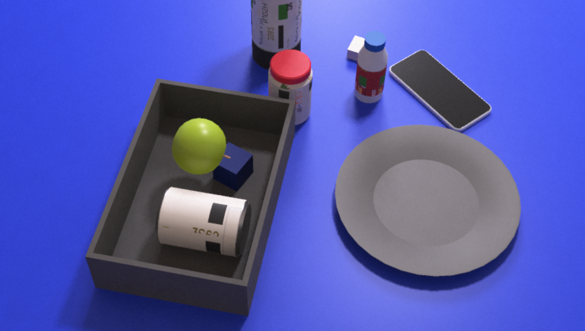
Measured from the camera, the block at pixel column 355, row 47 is 1.36 m away.
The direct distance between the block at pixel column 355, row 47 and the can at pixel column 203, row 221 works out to 0.42 m.
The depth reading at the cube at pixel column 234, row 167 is 1.18 m.
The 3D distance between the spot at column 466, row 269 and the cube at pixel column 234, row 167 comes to 0.33 m.
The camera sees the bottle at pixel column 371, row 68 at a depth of 1.25 m.
